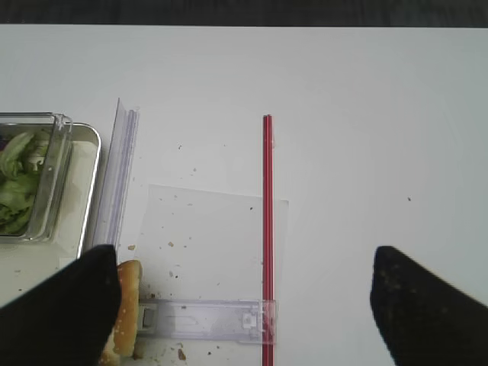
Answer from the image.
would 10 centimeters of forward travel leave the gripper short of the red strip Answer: yes
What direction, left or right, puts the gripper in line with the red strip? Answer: Confirmed: right.
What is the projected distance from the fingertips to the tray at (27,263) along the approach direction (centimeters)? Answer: 22.6 centimeters from the fingertips.
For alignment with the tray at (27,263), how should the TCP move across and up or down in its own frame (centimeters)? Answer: The gripper should go 22.3 centimeters left and 15.6 centimeters down.
